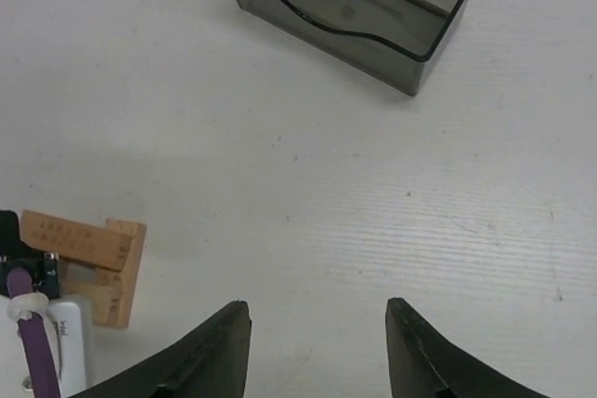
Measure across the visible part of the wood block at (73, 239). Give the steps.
True size ~ 2.5 cm
Edges: (69, 259), (77, 222)
Apparent size = sqrt((77 - 69)**2 + (259 - 222)**2) = 38 px
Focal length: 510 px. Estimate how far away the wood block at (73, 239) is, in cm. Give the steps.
Depth = focal length * true size / apparent size = 510 * 2.5 / 38 = 33.6 cm
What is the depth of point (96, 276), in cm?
34.9
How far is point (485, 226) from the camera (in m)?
0.349
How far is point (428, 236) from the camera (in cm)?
35.1
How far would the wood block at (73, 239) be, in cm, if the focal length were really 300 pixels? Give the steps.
Depth = focal length * true size / apparent size = 300 * 2.5 / 38 = 19.7 cm
